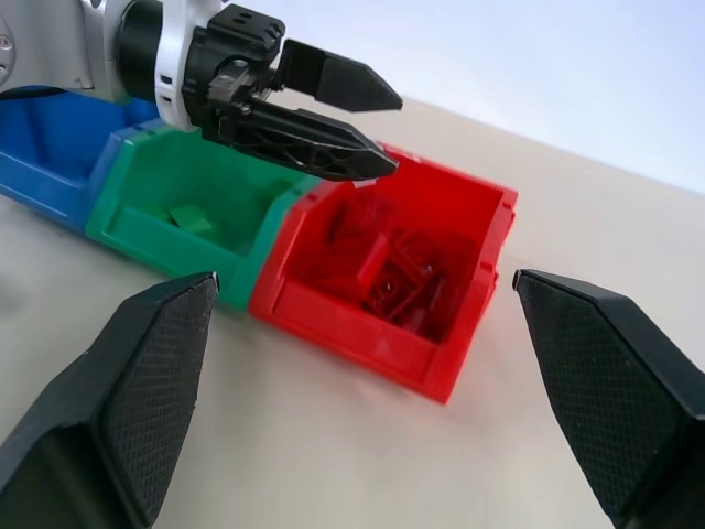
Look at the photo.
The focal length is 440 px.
Operator: How far away from the viewer does pixel x=380, y=358 sit? [cm]
Robot: I'd say 24.6cm.
Operator: How far away from the viewer does pixel x=633, y=343 sit? [cm]
Robot: I'd say 6.6cm.
Operator: How far away from the viewer does pixel x=53, y=248 sit? [cm]
Robot: I'd say 29.8cm.
